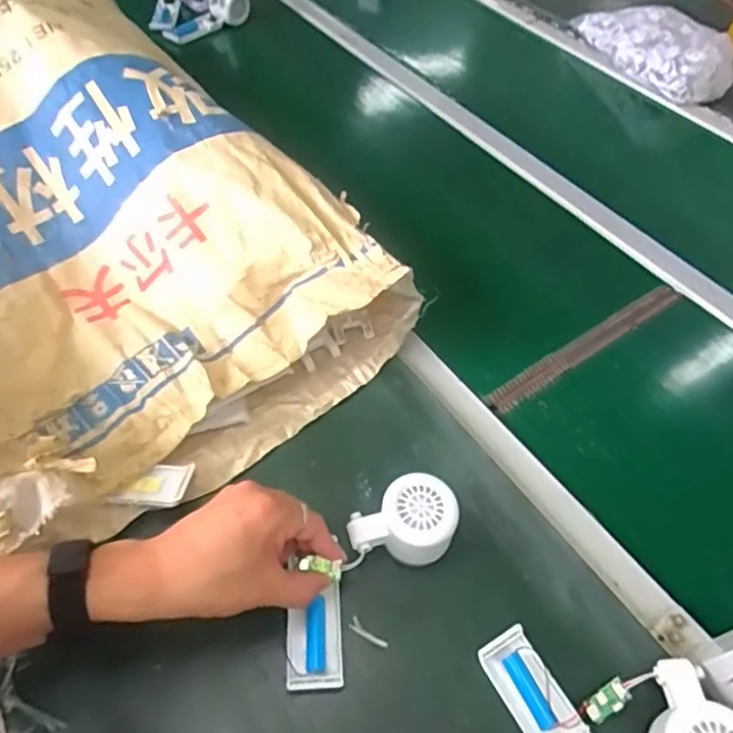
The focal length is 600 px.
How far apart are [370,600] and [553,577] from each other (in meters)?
0.15

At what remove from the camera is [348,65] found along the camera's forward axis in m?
1.49

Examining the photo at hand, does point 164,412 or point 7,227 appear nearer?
point 164,412

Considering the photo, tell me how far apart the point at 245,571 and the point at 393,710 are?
14.7 cm

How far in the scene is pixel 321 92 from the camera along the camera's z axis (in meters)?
1.59

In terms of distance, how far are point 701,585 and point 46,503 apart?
0.50 m

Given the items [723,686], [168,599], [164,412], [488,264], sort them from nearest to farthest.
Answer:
[168,599] < [723,686] < [164,412] < [488,264]

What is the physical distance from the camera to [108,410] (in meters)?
0.54

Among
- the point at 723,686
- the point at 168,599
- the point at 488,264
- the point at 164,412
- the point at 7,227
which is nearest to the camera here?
the point at 168,599

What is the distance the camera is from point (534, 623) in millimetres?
467

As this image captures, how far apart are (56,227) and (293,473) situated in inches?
13.84

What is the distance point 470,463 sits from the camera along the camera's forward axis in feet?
1.77

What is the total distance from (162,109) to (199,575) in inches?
17.18

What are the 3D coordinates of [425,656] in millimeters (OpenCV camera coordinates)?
(42, 210, 448)

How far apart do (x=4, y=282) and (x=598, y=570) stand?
0.59m

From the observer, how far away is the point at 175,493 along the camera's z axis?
1.635 feet

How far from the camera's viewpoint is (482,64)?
177.7 cm

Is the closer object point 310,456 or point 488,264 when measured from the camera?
point 310,456

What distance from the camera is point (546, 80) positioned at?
1.46 metres

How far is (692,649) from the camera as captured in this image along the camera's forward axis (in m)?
0.46

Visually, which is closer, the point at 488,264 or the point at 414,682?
the point at 414,682

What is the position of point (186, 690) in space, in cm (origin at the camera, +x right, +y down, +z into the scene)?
(-12.7, 22.7, 43.1)

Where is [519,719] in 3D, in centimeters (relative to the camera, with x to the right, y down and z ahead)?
(10.4, 24.0, 42.5)
